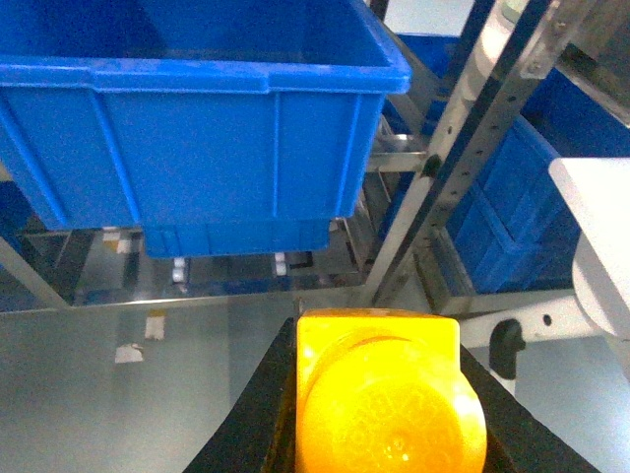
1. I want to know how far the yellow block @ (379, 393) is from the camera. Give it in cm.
6.1 cm
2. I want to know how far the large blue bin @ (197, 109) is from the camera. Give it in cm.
30.4 cm
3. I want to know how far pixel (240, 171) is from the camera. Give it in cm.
35.7 cm
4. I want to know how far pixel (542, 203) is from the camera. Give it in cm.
61.5 cm
